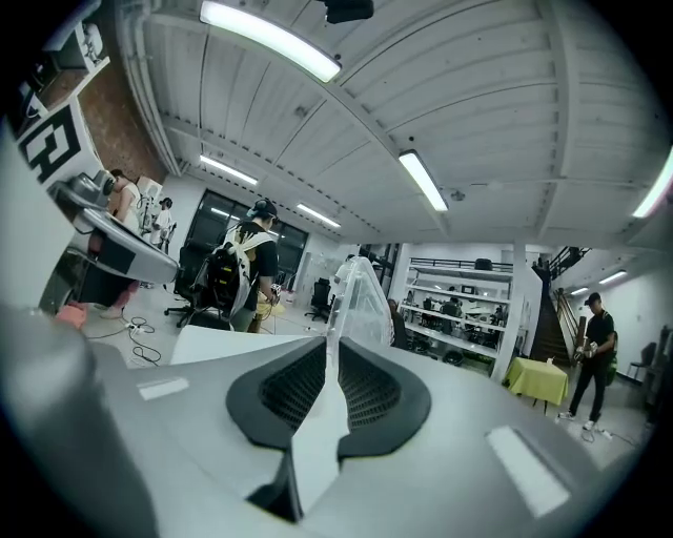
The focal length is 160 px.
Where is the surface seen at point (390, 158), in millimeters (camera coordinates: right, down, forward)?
(649, -1235, 1591)

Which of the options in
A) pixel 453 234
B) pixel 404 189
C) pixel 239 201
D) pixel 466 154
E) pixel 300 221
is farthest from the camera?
pixel 300 221

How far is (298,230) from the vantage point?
4612mm

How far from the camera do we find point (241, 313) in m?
0.941

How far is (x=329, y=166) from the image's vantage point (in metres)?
2.354

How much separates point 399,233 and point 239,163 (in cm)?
407.4

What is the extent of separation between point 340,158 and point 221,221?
136.73 inches

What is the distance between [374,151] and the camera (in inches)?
71.56

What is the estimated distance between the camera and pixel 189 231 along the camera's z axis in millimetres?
3270

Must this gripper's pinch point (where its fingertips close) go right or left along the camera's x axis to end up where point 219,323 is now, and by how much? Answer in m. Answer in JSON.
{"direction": "left", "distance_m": 0.653}

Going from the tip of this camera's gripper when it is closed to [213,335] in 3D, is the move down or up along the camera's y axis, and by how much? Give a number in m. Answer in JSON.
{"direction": "down", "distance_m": 0.219}

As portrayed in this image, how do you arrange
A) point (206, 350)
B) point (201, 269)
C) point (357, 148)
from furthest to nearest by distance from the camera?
point (357, 148)
point (201, 269)
point (206, 350)

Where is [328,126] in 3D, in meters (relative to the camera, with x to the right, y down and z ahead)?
(-0.071, -1.687, 1.588)

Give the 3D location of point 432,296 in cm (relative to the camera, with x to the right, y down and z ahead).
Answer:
(199.2, 65.2, 291.1)

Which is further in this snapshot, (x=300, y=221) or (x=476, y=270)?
(x=300, y=221)

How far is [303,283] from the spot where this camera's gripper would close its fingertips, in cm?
449.0

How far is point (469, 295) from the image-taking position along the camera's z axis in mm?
2166

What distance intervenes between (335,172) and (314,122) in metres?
0.974

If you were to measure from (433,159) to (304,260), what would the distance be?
3.883 metres

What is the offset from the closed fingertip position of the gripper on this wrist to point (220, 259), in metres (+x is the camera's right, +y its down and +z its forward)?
(-0.670, -0.087, 0.724)

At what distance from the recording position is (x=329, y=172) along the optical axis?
2.516 m

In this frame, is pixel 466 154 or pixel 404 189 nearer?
pixel 466 154

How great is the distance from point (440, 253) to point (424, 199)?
2844 millimetres

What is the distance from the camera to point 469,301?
232.7 cm

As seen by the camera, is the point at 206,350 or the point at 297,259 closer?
the point at 206,350

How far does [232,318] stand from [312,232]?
13.129ft

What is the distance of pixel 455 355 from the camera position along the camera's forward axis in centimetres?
221.3
